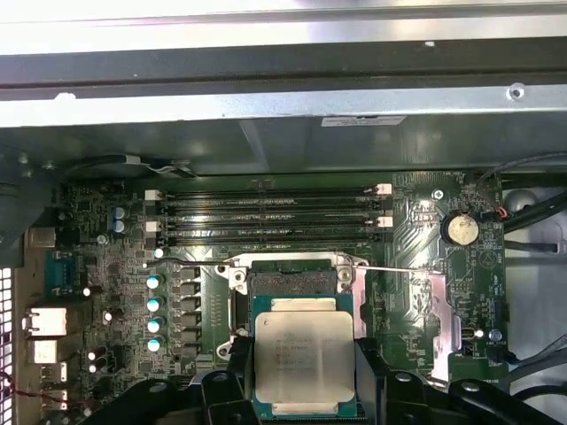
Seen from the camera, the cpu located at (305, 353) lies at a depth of 5.9 in.
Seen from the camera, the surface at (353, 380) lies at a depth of 5.8 in.
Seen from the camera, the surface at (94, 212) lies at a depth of 9.5 in.
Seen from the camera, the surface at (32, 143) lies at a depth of 6.0 in.
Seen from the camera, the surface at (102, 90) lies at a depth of 3.6 in.
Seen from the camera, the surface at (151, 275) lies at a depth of 9.4 in.
